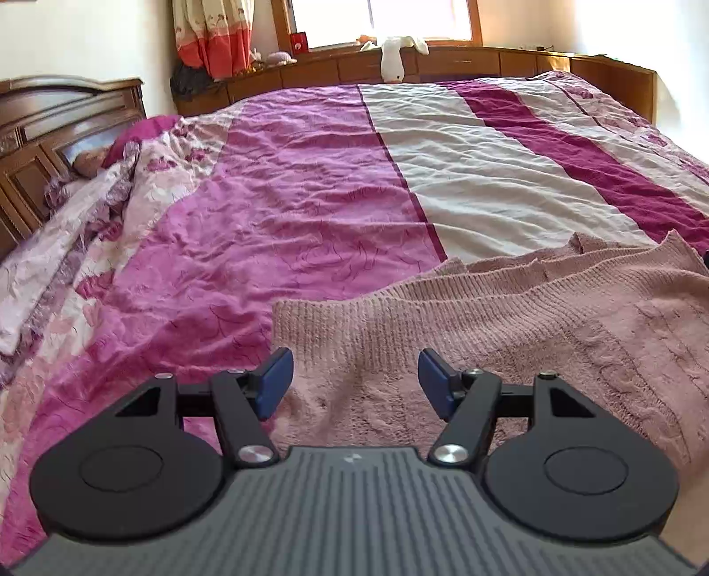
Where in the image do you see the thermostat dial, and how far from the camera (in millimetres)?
This image doesn't seem to have a thermostat dial in it.
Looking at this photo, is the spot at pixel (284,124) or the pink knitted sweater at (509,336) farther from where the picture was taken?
the spot at pixel (284,124)
